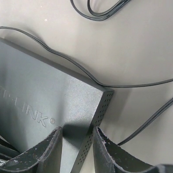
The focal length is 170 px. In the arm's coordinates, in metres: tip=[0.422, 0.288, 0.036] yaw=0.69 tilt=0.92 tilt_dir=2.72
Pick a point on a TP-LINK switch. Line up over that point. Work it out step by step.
TP-LINK switch: pixel (30, 96)
Where the gripper would land: (77, 130)
Error right in the image ≈ -0.055 m
Error up in the image ≈ 0.027 m
Image right, in the arm's axes = (cos(yaw), sin(yaw)) = (cos(0.69), sin(0.69)) = (0.771, 0.637)
Image up, in the arm's axes = (-sin(yaw), cos(yaw)) = (-0.637, 0.771)
Move = error right · image right + error up · image up = -0.055 · (0.771, 0.637) + 0.027 · (-0.637, 0.771) = (-0.060, -0.014) m
New position = tip + move = (0.422, 0.288) + (-0.060, -0.014) = (0.362, 0.274) m
Length of the move = √((-0.060)² + (-0.014)²) = 0.062 m
Already lined up (within 0.02 m)? 0.062 ≥ 0.02, so no
